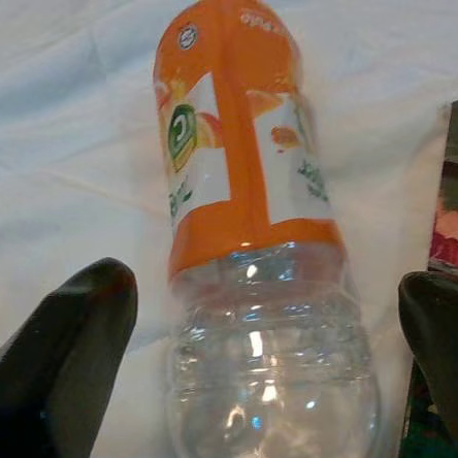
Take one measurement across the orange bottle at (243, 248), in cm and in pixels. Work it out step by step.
Physical size ≈ 5.0 cm
Opposite edges: (171, 252), (343, 244)
Size in pixels = sqrt((343 - 171)^2 + (252 - 244)^2) = 172 px
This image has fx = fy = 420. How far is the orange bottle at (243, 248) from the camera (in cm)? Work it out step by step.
Distance from the camera = focal length * physical size / size in pixels = 420 * 5.0 / 172 = 12.2 cm
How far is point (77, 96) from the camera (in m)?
0.204
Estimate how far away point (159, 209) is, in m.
0.167
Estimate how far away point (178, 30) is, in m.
0.146
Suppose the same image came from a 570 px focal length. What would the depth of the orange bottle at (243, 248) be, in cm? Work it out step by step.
Distance from the camera = focal length * physical size / size in pixels = 570 * 5.0 / 172 = 16.6 cm
